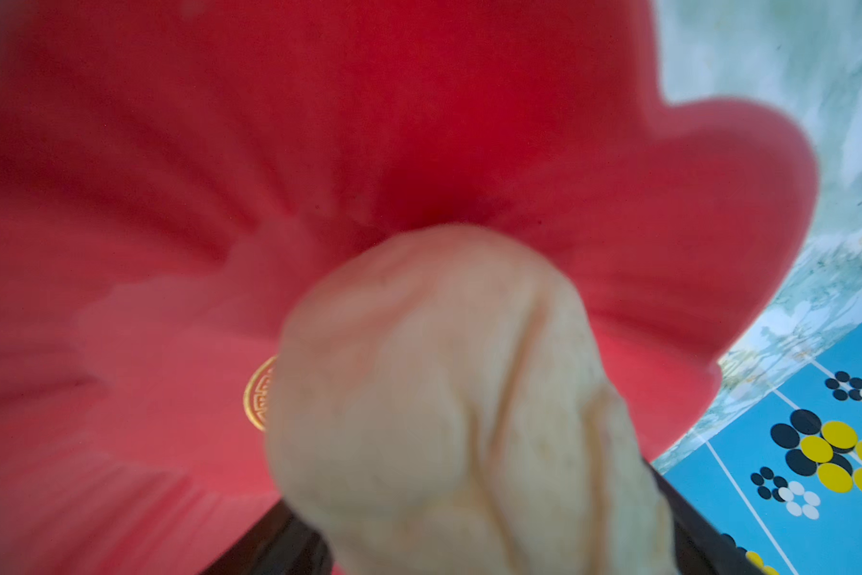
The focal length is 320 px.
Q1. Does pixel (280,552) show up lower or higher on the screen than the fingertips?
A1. Lower

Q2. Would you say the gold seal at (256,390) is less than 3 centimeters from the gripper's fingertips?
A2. No

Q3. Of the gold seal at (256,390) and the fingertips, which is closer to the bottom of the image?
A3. The fingertips

